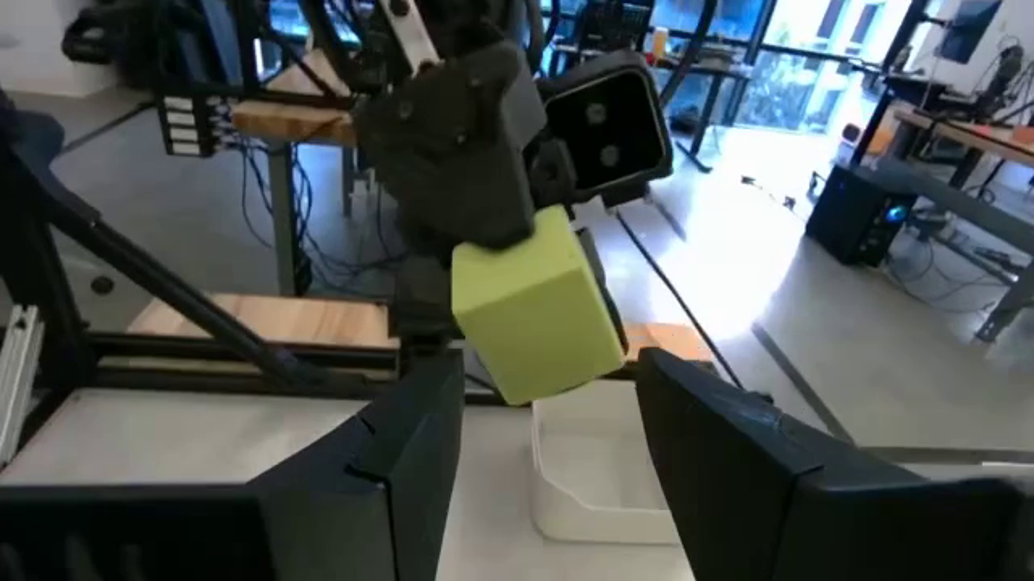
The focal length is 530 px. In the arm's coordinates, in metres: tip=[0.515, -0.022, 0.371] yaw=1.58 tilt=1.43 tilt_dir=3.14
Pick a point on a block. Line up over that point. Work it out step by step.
Block: at (533, 323)
Spot straight below the gripper: (565, 380)
Offset right in the picture ≈ -0.008 m
Offset up in the picture ≈ 0.005 m
Picture right, in the arm's axes = (cos(yaw), sin(yaw)) = (cos(1.58), sin(1.58)) = (-0.009, 1.000)
Picture up, in the arm's axes = (-sin(yaw), cos(yaw)) = (-1.000, -0.009)
Move = offset right × picture right + offset up × picture up = -0.008 × (-0.009, 1.000) + 0.005 × (-1.000, -0.009) = (-0.005, -0.008) m
New position = tip + move = (0.515, -0.022) + (-0.005, -0.008) = (0.510, -0.030) m
Length of the move = √((-0.005)² + (-0.008)²) = 0.009 m
Lined up to begin with (within 0.02 m)? 0.009 < 0.02, so yes
